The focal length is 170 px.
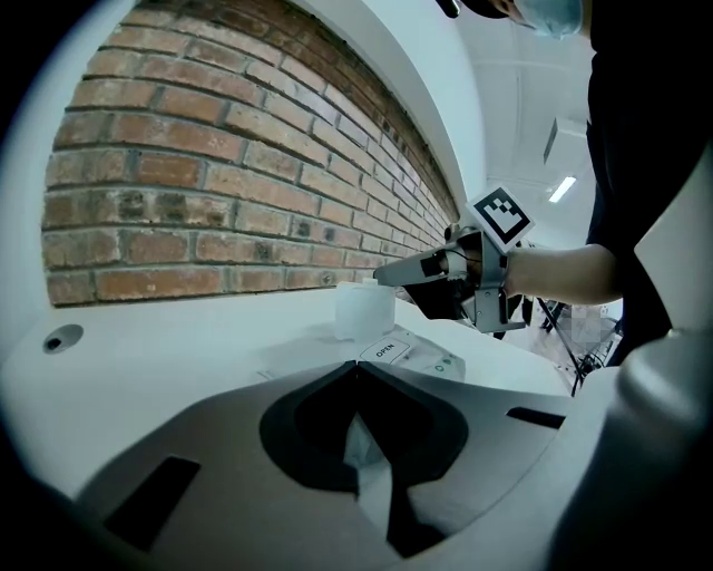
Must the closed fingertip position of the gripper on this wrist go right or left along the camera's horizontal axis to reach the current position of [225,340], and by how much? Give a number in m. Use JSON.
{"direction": "left", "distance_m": 0.183}

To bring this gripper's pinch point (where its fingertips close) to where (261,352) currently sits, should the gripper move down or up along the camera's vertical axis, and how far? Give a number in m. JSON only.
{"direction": "down", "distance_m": 0.036}

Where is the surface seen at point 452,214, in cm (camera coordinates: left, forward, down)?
(-89.9, 140.9, -64.4)

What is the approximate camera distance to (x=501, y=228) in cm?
13.8

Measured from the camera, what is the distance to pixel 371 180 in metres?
0.487

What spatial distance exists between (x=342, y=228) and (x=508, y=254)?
15.71 inches

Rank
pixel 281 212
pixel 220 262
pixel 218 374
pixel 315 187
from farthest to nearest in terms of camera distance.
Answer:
pixel 315 187
pixel 281 212
pixel 220 262
pixel 218 374

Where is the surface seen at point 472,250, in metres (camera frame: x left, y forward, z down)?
(-0.125, 0.161, -0.035)

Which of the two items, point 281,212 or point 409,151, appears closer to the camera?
point 281,212

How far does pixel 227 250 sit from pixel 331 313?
0.238 metres

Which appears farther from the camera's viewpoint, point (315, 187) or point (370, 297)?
point (315, 187)

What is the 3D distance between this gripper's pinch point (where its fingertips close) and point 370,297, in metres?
0.096

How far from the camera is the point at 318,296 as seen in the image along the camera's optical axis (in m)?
0.421

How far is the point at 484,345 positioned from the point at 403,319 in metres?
0.209

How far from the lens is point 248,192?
0.834 feet

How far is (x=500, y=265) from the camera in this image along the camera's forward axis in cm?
14.1

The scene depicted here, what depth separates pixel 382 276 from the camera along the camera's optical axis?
20.7 cm

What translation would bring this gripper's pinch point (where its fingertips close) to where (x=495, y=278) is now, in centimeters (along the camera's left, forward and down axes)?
(-13.4, 3.6, -5.8)

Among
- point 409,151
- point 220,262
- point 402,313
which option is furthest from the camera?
point 409,151

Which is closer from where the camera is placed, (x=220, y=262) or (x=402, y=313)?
(x=220, y=262)

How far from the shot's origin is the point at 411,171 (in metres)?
0.654

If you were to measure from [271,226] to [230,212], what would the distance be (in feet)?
0.279

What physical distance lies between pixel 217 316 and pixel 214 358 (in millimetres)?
98

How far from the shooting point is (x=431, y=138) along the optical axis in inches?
22.73

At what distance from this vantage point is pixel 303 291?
419mm

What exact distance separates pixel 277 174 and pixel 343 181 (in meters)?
0.184

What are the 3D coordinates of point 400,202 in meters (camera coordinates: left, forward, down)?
(-0.178, 0.655, -0.336)
